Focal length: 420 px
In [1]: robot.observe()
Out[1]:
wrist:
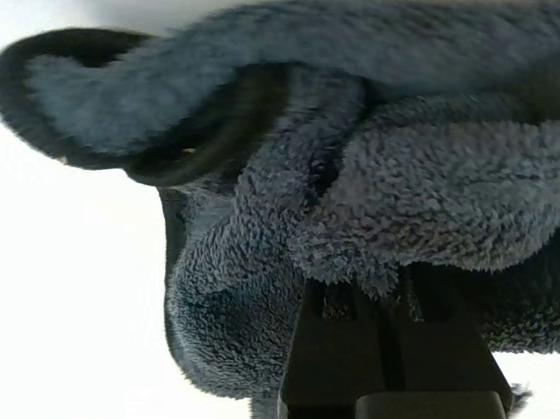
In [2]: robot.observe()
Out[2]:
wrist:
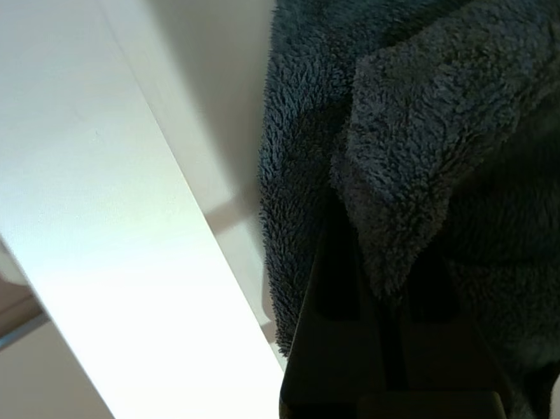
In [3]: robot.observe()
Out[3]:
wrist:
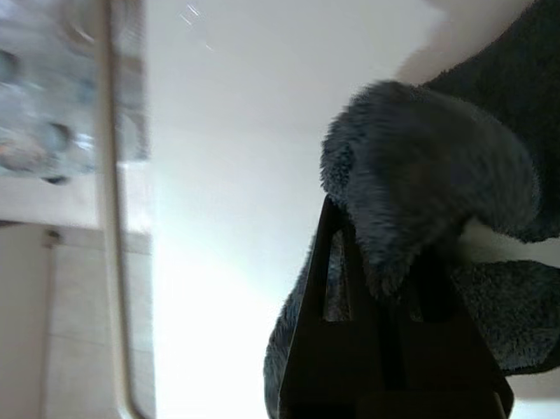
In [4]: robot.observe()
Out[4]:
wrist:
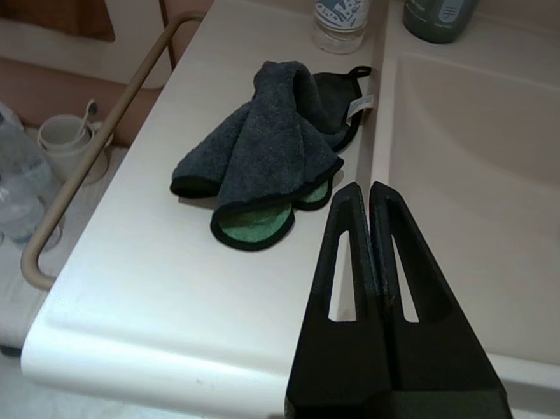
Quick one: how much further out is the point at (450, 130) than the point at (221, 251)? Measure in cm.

12.9 cm

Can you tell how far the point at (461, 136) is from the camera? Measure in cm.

48.0 cm

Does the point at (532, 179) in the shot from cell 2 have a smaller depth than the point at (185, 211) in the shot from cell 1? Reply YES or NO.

YES

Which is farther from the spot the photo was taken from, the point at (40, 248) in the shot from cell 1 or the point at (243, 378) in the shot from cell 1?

The point at (40, 248) in the shot from cell 1

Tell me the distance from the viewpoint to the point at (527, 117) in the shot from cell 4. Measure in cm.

45.8 cm

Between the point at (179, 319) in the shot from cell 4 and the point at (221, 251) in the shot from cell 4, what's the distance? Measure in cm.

6.5 cm

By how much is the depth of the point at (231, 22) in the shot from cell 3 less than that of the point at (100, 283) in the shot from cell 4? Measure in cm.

12.3 cm

